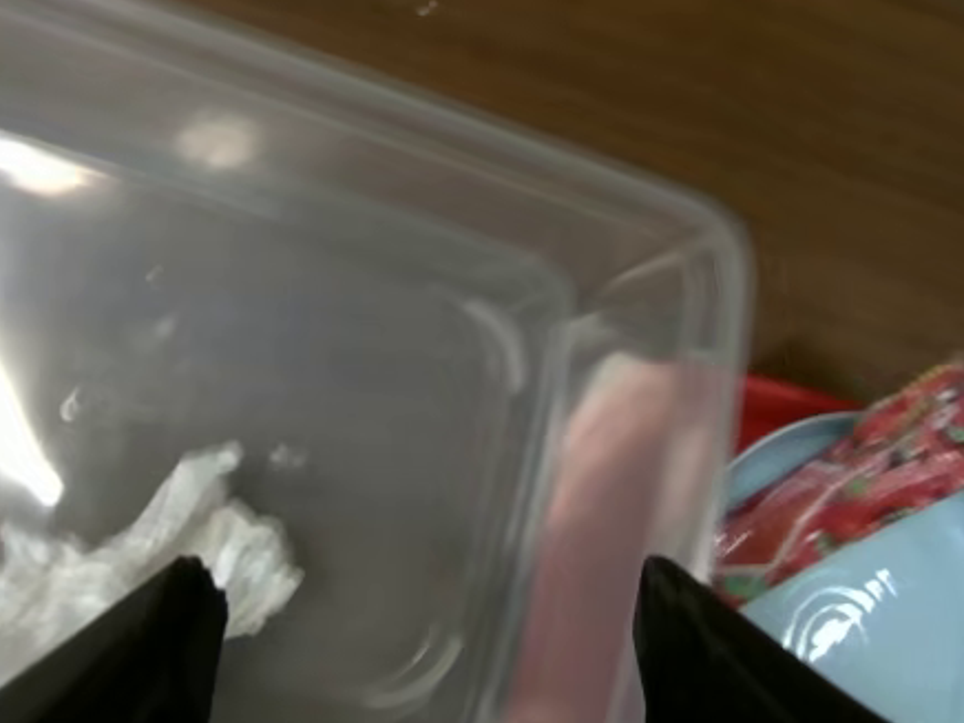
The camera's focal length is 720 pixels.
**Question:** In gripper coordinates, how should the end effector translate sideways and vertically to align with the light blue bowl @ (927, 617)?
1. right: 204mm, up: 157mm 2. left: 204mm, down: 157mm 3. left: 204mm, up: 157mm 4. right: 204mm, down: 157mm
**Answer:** 4. right: 204mm, down: 157mm

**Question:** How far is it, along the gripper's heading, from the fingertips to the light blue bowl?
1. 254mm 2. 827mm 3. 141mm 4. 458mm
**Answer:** 3. 141mm

